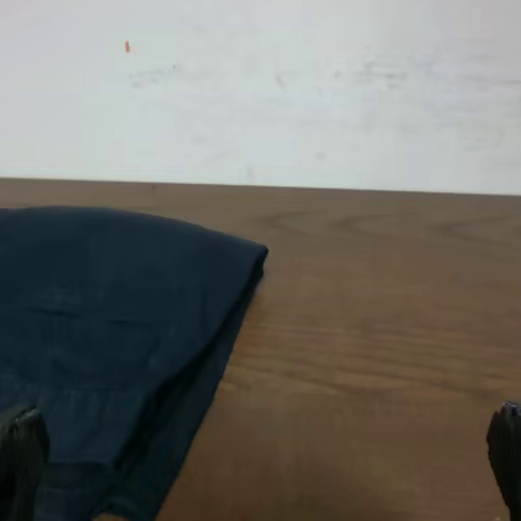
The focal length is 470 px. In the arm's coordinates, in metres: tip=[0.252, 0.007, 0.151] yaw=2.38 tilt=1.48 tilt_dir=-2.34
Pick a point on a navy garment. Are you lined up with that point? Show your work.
Navy garment: at (62, 310)
Going straight down, the gripper lands: below the picture
Error right in the picture ≈ -0.136 m
Error up in the picture ≈ 0.188 m
Picture right, in the arm's axes = (cos(yaw), sin(yaw)) = (cos(2.38), sin(2.38)) = (-0.724, 0.690)
Picture up, in the arm's axes = (-sin(yaw), cos(yaw)) = (-0.690, -0.724)
Move = error right · picture right + error up · picture up = -0.136 · (-0.724, 0.690) + 0.188 · (-0.690, -0.724) = (-0.031, -0.230) m
New position = tip + move = (0.252, 0.007) + (-0.031, -0.230) = (0.221, -0.223) m
Distance to move = √((-0.031)² + (-0.230)²) = 0.232 m
Lined up (within 0.02 m)? 0.232 ≥ 0.02, so no
